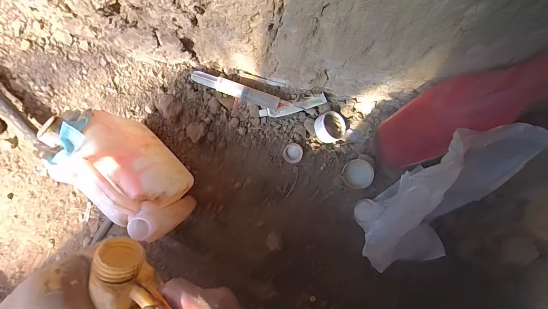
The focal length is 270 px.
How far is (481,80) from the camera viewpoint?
259mm

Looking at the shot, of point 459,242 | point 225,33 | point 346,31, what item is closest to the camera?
point 346,31

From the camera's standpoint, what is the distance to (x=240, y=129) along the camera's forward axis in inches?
17.30

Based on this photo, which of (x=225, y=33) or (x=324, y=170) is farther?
(x=324, y=170)

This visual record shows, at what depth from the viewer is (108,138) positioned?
0.295 meters

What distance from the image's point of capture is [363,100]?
441mm

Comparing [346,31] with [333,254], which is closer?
[346,31]

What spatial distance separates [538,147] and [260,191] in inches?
13.89

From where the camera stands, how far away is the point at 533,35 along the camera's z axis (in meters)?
0.222

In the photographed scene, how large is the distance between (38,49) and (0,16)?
0.085 meters

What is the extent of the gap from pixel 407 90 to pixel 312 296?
14.19 inches

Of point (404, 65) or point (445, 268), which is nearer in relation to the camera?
point (404, 65)

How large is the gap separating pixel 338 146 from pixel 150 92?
1.052ft

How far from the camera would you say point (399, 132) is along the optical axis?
378 millimetres

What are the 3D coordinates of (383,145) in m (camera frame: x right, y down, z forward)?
(0.166, -0.014, 0.415)

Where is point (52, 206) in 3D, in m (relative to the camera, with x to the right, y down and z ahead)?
(-0.377, 0.089, 0.465)

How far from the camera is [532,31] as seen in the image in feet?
0.722

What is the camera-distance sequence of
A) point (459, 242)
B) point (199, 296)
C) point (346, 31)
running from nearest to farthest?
point (199, 296), point (346, 31), point (459, 242)

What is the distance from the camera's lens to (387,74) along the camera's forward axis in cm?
35.0

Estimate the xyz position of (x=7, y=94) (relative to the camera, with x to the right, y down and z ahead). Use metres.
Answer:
(-0.431, -0.097, 0.442)

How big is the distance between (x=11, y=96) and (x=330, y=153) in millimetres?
526

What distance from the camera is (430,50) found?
0.284m

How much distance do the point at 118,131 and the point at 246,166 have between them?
0.201m
